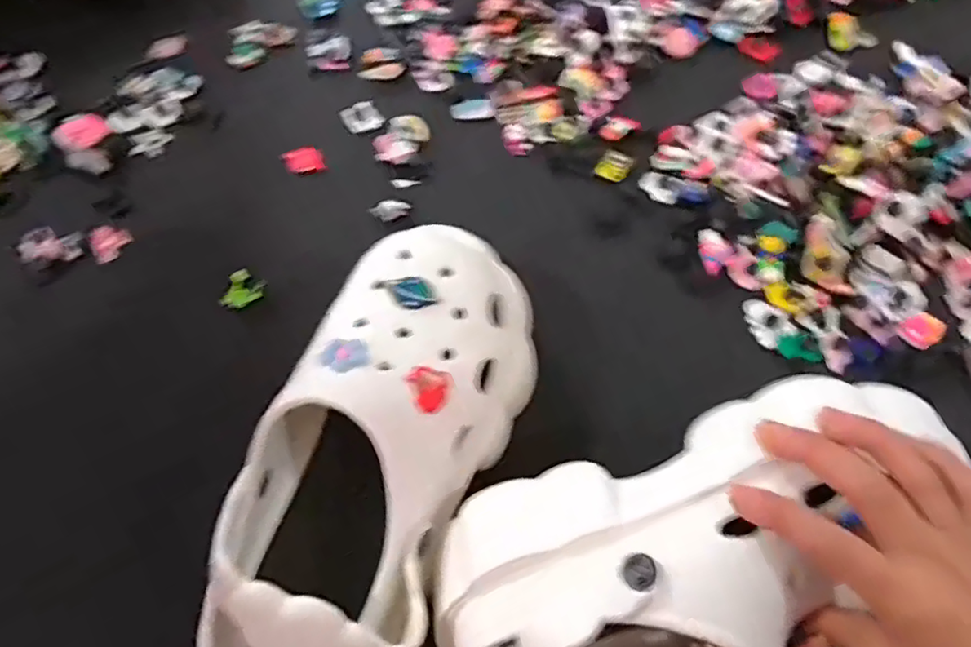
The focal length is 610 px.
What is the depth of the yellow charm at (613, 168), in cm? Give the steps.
Opposite edges: (598, 160), (630, 173)
Real size: about 2.7 cm
Size in pixels = sqrt((630 - 598)^2 + (173 - 160)^2) = 35 px
Distance from the camera = focal length * real size / size in pixels = 610 * 2.7 / 35 = 47.1 cm
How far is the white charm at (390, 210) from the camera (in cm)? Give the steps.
Opposite edges: (373, 216), (410, 204)
Real size: about 2.9 cm
Size in pixels = sqrt((410 - 373)^2 + (216 - 204)^2) = 39 px
Distance from the camera = focal length * real size / size in pixels = 610 * 2.9 / 39 = 45.4 cm
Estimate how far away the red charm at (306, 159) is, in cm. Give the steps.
Opposite edges: (281, 160), (325, 160)
Real size: about 3.3 cm
Size in pixels = 325 - 281 = 44 px
Distance from the camera = focal length * real size / size in pixels = 610 * 3.3 / 44 = 45.8 cm
